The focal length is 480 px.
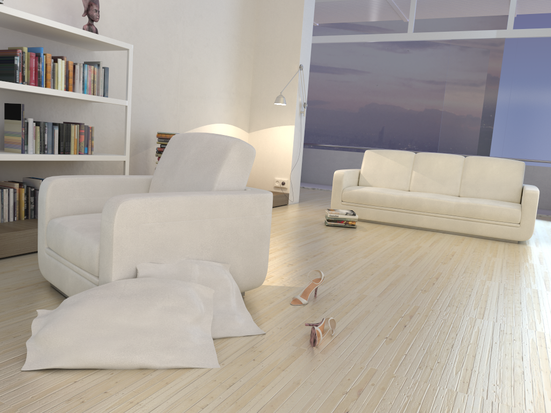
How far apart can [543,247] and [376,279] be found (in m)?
2.63

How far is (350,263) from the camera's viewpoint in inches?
138

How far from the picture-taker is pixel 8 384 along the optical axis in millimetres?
1533

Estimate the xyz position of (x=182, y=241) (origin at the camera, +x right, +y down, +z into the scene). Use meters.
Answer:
(-0.41, 0.16, 2.10)

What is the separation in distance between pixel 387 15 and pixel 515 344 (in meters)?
8.58

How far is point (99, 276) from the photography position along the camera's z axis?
78.0 inches

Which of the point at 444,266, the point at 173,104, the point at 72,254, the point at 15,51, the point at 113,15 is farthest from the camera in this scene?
the point at 173,104

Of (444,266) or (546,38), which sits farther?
(546,38)

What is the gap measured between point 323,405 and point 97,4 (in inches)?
144

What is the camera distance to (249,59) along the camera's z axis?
21.5 feet

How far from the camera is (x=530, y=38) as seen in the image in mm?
7377

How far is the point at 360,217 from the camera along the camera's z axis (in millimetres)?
5558

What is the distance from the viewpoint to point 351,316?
2392mm

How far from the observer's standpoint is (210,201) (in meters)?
2.17

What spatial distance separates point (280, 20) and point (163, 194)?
504 centimetres

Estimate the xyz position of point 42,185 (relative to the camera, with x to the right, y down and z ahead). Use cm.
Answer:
(-121, -11, 249)

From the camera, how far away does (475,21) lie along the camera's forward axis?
1419 cm

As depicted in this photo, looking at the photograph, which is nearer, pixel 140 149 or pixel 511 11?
pixel 140 149

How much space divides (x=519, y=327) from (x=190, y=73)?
4317 mm

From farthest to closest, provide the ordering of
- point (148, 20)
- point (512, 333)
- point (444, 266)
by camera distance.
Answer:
1. point (148, 20)
2. point (444, 266)
3. point (512, 333)

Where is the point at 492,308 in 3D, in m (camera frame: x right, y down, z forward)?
(1.22, 0.58, 2.69)

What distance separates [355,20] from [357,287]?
27.5 ft

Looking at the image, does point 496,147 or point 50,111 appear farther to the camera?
point 496,147
